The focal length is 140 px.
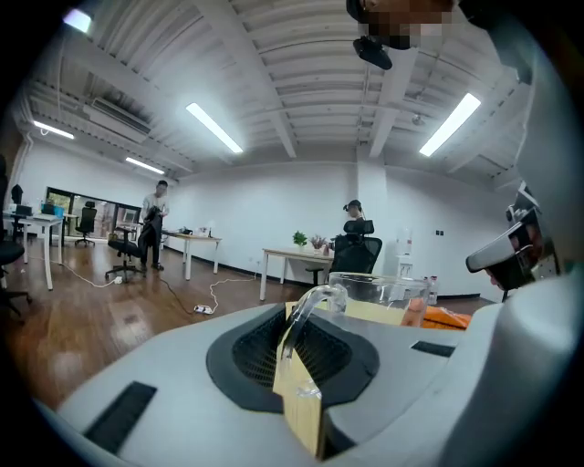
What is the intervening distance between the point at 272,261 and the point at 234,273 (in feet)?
2.921

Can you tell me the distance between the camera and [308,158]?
8.871 feet

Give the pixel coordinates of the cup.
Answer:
(378, 291)

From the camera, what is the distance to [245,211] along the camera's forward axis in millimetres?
3045

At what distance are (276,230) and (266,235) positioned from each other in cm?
25.0

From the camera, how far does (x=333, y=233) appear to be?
8.409 feet

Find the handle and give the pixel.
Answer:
(311, 303)

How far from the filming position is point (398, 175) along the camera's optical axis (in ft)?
7.619

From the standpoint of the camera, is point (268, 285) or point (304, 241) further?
point (268, 285)

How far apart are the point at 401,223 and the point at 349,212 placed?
53.75 inches

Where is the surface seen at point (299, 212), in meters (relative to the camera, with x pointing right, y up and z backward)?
(0.161, 0.395, -2.744)

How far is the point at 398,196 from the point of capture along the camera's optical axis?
231.2 cm

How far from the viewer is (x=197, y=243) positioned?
335.9 cm

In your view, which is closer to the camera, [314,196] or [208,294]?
[208,294]

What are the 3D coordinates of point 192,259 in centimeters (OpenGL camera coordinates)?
(-265.1, -74.1, -319.3)

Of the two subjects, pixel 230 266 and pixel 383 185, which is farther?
pixel 230 266

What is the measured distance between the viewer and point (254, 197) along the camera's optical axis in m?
3.017

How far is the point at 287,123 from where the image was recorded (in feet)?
6.647

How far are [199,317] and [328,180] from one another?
9.769 ft
